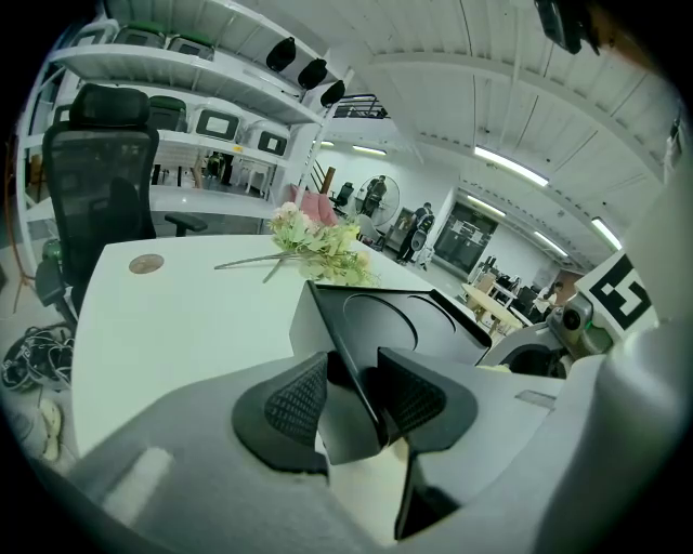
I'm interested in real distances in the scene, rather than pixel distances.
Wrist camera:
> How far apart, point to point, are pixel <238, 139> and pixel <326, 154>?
Close to 515.8 centimetres.
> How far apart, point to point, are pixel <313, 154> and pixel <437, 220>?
Close to 381.9 centimetres.
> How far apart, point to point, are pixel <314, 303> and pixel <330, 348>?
Close to 4.1 centimetres.
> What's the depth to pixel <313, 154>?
Its depth is about 118.0 centimetres.
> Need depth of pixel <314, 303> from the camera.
The depth is 13.7 centimetres.
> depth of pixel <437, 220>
Roughly 388.1 centimetres from the viewpoint.
